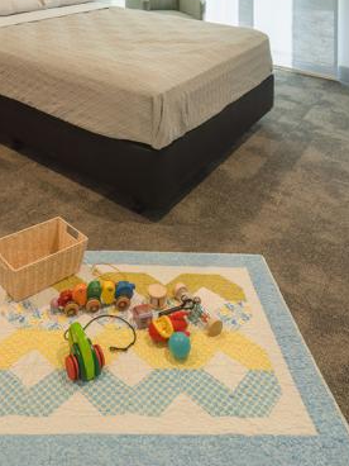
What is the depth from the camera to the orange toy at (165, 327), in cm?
176.9
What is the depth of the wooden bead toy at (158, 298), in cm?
191.4
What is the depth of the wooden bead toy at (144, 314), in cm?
184.0
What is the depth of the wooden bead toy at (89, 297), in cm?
191.2
